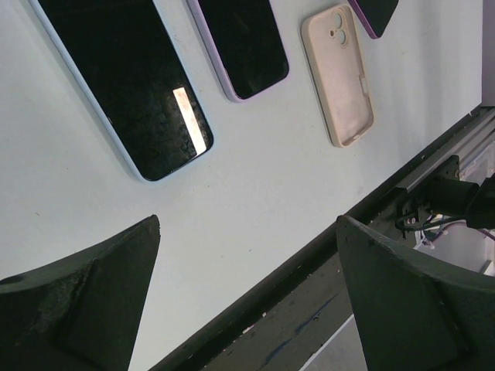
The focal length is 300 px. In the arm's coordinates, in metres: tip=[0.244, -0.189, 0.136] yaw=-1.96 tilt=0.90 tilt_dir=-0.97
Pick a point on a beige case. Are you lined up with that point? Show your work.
Beige case: pixel (334, 56)
Where the gripper would land if lowered straight down: (161, 188)
Offset right in the image: about 0.206 m
Offset up in the image: about 0.133 m
Image right, in the arm's axes = (cos(yaw), sin(yaw)) = (cos(-1.96), sin(-1.96)) = (-0.379, -0.925)
Image up, in the arm's axes = (-sin(yaw), cos(yaw)) = (0.925, -0.379)
Move = offset right * image right + offset up * image up = 0.206 * (-0.379, -0.925) + 0.133 * (0.925, -0.379) = (0.045, -0.241) m
New position = tip + move = (0.244, -0.189) + (0.045, -0.241) = (0.289, -0.430) m
Length of the move = sqrt(0.045^2 + (-0.241)^2) = 0.245 m
Lined up (within 0.02 m)? 0.245 >= 0.02, so no
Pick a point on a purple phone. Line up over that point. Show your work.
Purple phone: pixel (373, 13)
Where the gripper would land if lowered straight down: (161, 188)
Offset right in the image: about 0.265 m
Offset up in the image: about 0.189 m
Image right, in the arm's axes = (cos(yaw), sin(yaw)) = (cos(-1.96), sin(-1.96)) = (-0.379, -0.925)
Image up, in the arm's axes = (-sin(yaw), cos(yaw)) = (0.925, -0.379)
Move = offset right * image right + offset up * image up = 0.265 * (-0.379, -0.925) + 0.189 * (0.925, -0.379) = (0.074, -0.317) m
New position = tip + move = (0.244, -0.189) + (0.074, -0.317) = (0.318, -0.506) m
Length of the move = sqrt(0.074^2 + (-0.317)^2) = 0.326 m
Lined up to begin with (within 0.02 m)? 0.326 >= 0.02, so no
